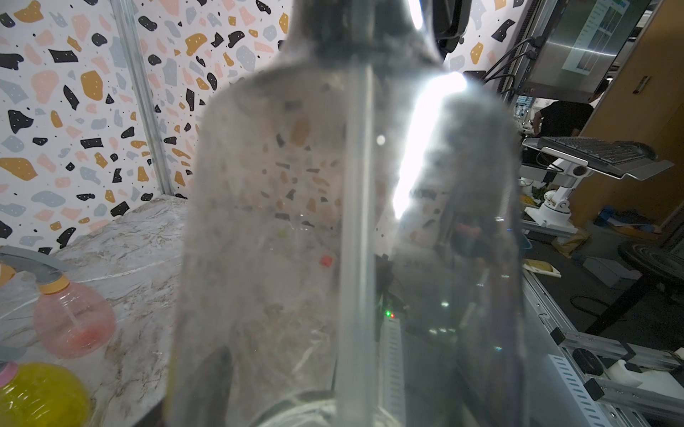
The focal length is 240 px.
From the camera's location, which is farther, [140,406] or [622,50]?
[622,50]

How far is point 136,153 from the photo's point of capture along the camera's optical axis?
30.55 inches

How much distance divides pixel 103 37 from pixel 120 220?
1.510 ft

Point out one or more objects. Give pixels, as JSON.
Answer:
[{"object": "grey bottle", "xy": [277, 221]}]

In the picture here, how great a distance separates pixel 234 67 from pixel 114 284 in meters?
0.62

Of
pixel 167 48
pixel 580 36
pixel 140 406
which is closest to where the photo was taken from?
pixel 140 406

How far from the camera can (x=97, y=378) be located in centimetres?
38.2

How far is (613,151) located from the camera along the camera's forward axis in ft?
1.74

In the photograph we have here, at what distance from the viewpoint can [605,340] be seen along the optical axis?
1.943 feet

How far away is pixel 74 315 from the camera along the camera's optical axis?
380 mm

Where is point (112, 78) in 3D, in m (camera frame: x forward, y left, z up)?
(0.668, 0.630, 0.379)

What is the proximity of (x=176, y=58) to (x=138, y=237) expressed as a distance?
511 mm

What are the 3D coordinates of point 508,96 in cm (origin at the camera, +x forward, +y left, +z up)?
(59.2, -42.3, 29.3)

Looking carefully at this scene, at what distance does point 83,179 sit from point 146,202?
0.554 feet

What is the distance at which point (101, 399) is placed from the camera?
14.25 inches

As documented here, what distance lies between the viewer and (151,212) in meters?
0.75

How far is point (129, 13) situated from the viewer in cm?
67.0

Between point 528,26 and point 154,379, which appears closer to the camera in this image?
point 154,379
